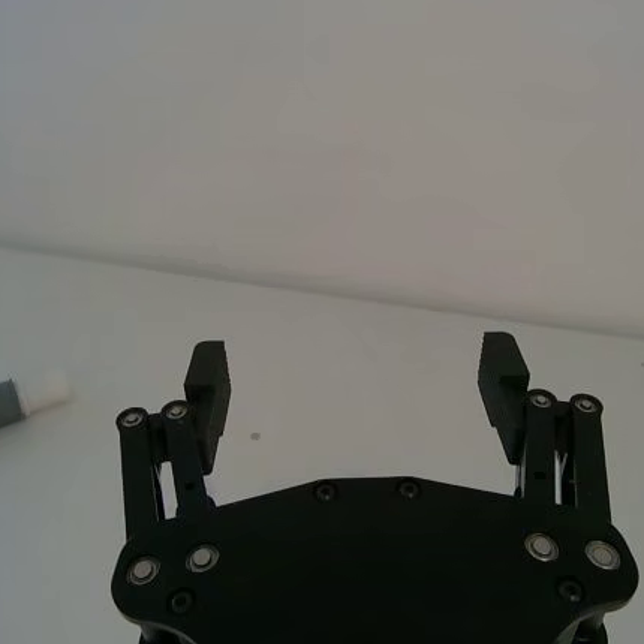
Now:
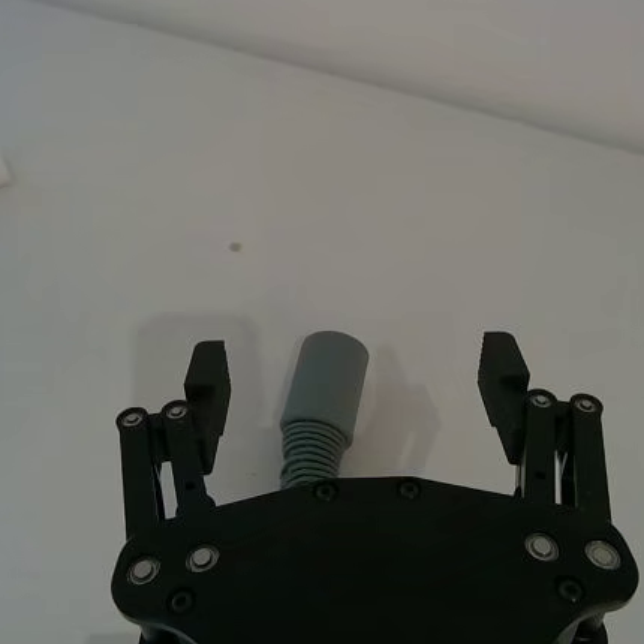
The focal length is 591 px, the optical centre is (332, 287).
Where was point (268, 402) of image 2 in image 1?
hidden
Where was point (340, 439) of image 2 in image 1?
hidden
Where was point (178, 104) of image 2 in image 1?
[204, 327]
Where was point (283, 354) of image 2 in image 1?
hidden
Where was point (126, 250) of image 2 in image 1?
hidden
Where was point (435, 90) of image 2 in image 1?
[413, 299]
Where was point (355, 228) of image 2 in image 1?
[355, 413]
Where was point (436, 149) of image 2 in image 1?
[418, 344]
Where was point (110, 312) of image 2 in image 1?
hidden
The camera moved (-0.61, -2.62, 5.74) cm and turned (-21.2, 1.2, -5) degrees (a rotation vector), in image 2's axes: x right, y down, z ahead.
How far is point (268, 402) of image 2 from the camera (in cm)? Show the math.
Same point in image 1: hidden, so can't triangulate
Depth by eye ≈ 23.1 cm
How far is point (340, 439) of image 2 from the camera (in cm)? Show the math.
Same point in image 1: hidden, so can't triangulate
Depth by eye ≈ 19.5 cm
